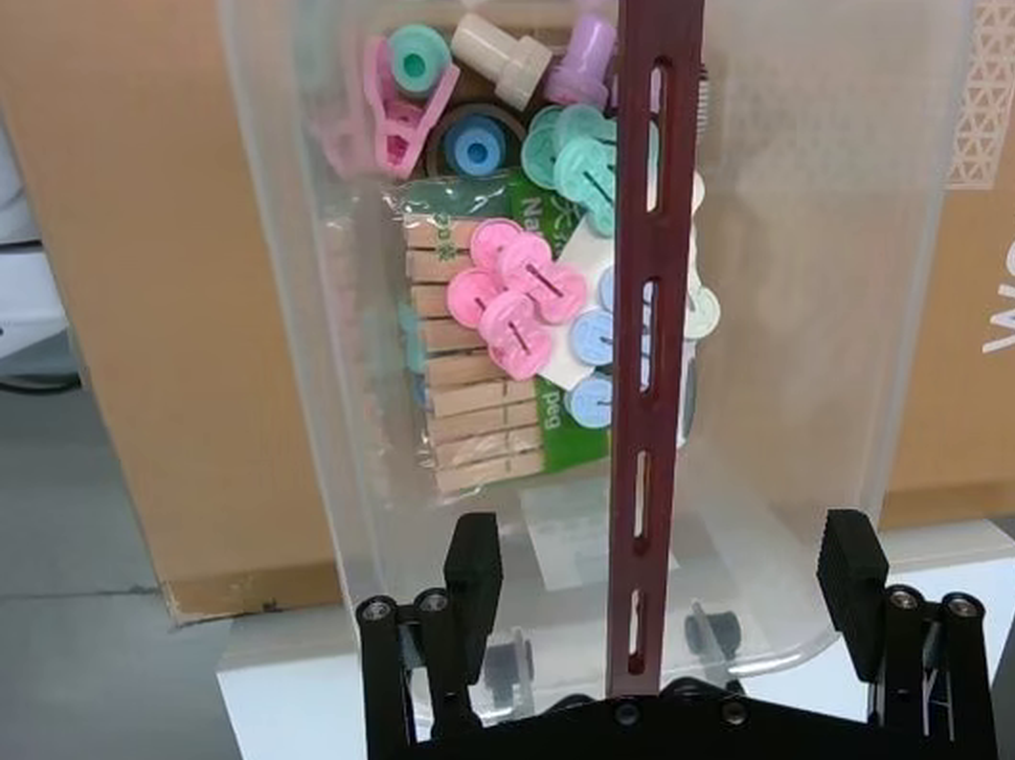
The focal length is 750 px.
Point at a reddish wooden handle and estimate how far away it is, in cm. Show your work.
Position in the image: (638, 324)
Edges: (613, 345), (682, 348)
Size in the image = sqrt((682 - 613)**2 + (348 - 345)**2) = 69 px
True size ~ 1.9 cm
Depth = focal length * true size / size in the image = 750 * 1.9 / 69 = 20.7 cm
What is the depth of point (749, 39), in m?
0.320
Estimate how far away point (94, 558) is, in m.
0.905
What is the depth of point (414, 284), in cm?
31.4
